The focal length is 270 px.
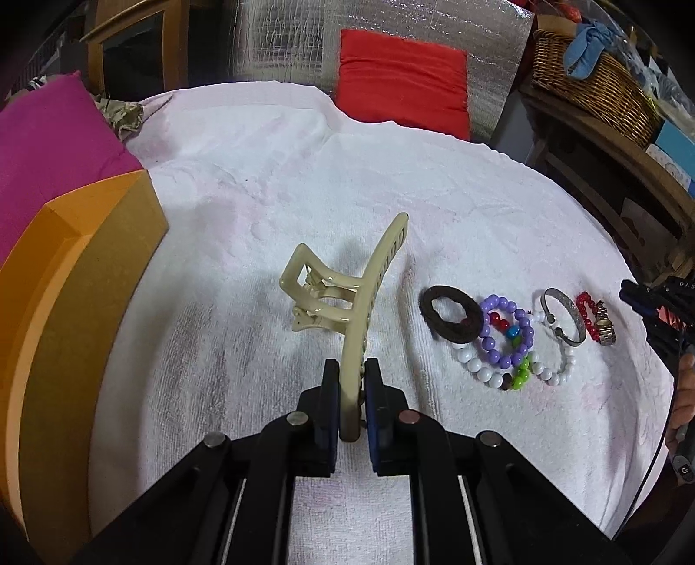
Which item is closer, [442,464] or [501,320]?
[442,464]

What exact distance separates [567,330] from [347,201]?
25.0 cm

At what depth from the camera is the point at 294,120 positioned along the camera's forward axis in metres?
0.374

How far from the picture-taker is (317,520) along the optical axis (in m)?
0.098

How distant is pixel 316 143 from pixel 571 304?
1.294 ft

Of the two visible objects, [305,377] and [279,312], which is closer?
[305,377]

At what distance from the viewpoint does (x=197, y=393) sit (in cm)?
12.7

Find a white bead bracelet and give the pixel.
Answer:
(482,370)

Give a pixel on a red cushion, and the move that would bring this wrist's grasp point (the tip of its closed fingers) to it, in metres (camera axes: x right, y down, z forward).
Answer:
(404, 83), offset (0.161, -0.633, 0.419)

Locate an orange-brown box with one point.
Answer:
(65, 313)

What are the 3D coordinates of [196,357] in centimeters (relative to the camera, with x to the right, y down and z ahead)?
(-9.1, 3.6, 13.9)

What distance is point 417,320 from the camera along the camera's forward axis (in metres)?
0.176

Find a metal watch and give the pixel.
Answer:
(605, 324)

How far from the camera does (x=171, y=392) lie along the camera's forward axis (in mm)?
123

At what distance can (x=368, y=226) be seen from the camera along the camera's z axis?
0.226m

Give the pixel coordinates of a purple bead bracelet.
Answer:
(508,330)

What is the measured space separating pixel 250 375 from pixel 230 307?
1.99 inches

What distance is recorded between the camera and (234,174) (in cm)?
27.3

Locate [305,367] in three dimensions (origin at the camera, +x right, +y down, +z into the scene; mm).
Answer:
(-24, 40, 150)

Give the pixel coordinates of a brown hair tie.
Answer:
(452, 315)

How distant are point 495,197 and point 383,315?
276 mm

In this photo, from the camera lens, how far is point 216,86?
396 millimetres

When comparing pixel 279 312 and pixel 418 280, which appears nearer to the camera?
pixel 279 312
